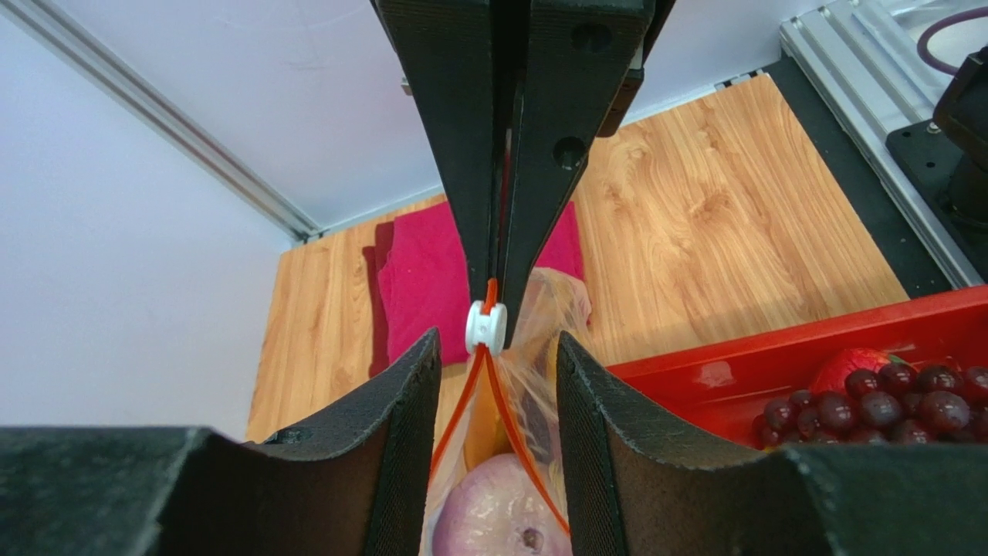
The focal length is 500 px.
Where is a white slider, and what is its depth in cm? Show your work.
Location: (485, 325)
Endpoints: (466, 327), (506, 330)
Size in pixels = √((506 - 466)² + (330 - 327)²) = 40 px
True size ≈ 1.2 cm
Distance = focal length · true size / size in pixels = 500 · 1.2 / 40 = 15.0 cm
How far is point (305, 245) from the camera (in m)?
0.753
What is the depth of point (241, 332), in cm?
65.5
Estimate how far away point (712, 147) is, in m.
0.550
